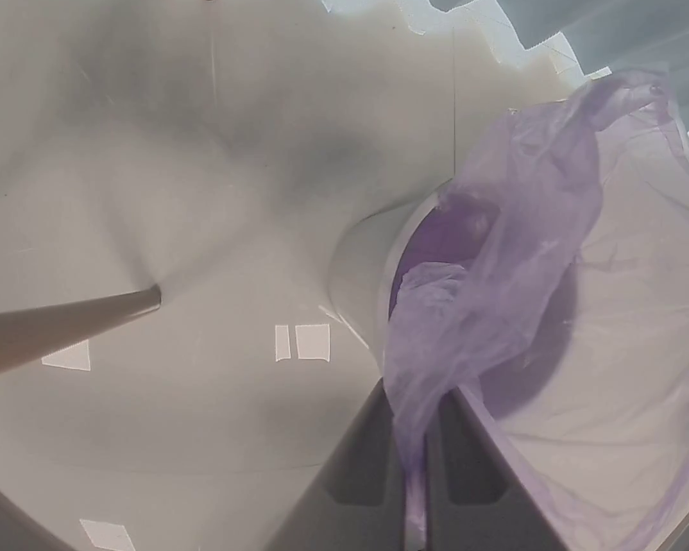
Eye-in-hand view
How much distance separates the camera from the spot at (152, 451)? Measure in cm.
Estimated at 41.8 cm.
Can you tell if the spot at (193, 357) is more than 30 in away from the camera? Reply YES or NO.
NO.
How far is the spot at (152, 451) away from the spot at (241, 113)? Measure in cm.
The distance is about 46.9 cm.
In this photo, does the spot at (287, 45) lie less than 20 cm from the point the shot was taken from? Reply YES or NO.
NO.
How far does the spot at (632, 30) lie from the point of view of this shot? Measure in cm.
Around 38.1 cm.
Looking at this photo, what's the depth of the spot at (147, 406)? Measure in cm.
Depth: 41.3 cm.
